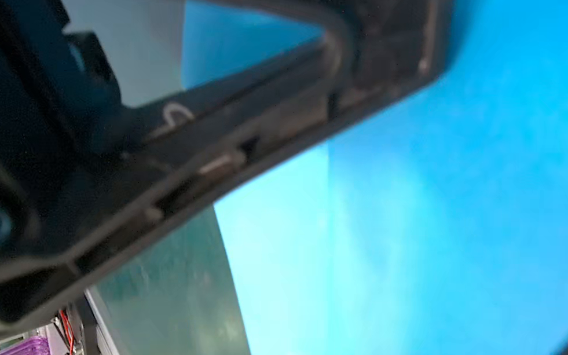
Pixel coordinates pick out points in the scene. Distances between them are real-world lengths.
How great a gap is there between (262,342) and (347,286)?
0.041m

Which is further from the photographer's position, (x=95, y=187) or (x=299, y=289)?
(x=299, y=289)

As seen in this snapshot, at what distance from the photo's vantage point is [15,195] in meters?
0.055

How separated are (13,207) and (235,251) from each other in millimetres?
63

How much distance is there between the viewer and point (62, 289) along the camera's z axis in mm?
62

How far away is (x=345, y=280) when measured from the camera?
7.9 cm

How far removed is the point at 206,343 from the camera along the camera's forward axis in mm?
147

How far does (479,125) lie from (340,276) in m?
0.040

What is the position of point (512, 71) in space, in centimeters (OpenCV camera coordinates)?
(2.9, -1.2, 5.0)

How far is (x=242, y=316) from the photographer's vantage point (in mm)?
122

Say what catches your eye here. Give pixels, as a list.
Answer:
- paper (524, 164)

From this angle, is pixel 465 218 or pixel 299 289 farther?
pixel 299 289

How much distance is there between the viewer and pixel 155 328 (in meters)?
0.197

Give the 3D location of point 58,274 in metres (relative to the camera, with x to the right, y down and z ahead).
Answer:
(-0.035, 0.015, 0.062)

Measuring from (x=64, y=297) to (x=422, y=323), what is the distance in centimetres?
6.0

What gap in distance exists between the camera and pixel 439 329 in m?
0.063

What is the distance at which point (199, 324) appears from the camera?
0.150 metres

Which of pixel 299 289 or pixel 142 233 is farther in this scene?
pixel 299 289
